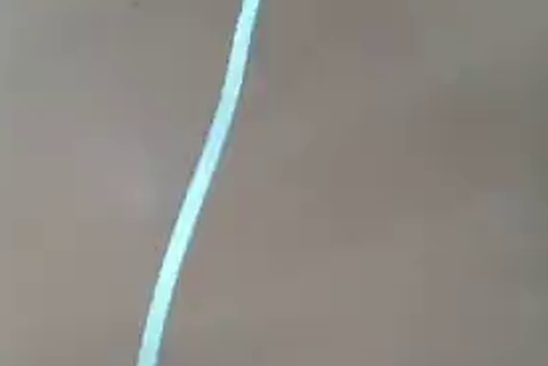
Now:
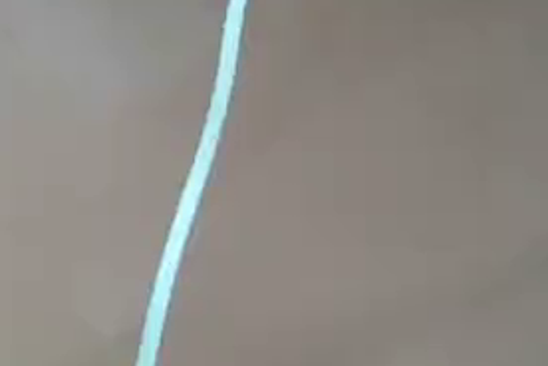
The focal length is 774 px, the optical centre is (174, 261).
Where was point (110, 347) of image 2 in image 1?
out of view
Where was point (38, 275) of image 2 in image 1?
[36, 364]
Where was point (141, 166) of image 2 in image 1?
[150, 279]
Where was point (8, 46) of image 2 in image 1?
[39, 154]
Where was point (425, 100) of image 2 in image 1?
[418, 257]
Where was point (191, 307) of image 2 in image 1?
out of view
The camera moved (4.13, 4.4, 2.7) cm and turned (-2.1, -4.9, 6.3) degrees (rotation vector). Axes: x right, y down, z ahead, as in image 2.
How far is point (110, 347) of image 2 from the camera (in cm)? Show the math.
Same point in image 1: out of view, so can't triangulate
Estimated depth ≈ 45.3 cm
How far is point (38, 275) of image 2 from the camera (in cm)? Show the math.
Same point in image 1: (36, 364)
Lens distortion: small
Corrected for the turn = (36, 364) rotated by (2.1, 4.9, -6.3) degrees = (114, 345)
Disparity in x = 114 - 38 = 76 px
Pixels from centre = 114 - 174 = -60 px
Depth = (focal length × move right - pixels from centre × move ahead) / disparity = (774 × 4.13 - (-60) × 2.7) / 76 = (3196.62 - (-162)) / 76 = 3358.62 / 76 = 44.2 cm
